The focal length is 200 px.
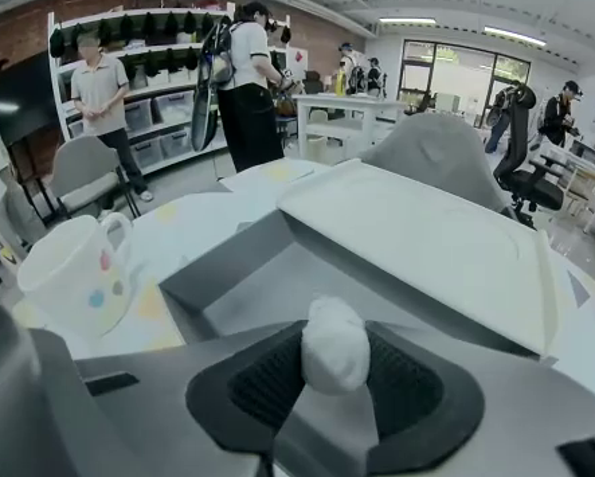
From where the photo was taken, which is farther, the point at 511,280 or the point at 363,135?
the point at 363,135

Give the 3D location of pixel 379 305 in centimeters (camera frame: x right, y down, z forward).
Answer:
(7.6, 6.5, 17.9)

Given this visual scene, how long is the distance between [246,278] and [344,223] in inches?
4.85

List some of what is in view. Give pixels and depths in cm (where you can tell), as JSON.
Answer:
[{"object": "box", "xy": [257, 274], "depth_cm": 22.5}, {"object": "cup", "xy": [77, 269]}, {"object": "lid", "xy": [442, 250], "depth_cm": 13.1}]

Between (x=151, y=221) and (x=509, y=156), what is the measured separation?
1969mm

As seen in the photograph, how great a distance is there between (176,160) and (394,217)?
2.878 metres

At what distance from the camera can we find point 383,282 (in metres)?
0.163

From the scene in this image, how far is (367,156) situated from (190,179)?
7.172ft

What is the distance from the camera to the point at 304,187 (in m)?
0.214

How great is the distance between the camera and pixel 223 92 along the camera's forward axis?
1.163 m

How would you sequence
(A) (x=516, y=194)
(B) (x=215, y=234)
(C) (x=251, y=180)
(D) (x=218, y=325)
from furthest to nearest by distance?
(A) (x=516, y=194) > (C) (x=251, y=180) > (B) (x=215, y=234) > (D) (x=218, y=325)

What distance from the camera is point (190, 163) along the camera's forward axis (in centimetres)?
257.4

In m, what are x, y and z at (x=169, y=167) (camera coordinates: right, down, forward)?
(-1.753, -0.918, 2.523)

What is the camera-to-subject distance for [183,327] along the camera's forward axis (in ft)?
0.480

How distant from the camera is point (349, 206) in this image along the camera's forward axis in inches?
7.33

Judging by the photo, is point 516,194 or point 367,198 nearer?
point 367,198

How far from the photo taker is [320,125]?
1350 mm

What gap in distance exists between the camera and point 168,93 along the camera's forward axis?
1.894 m
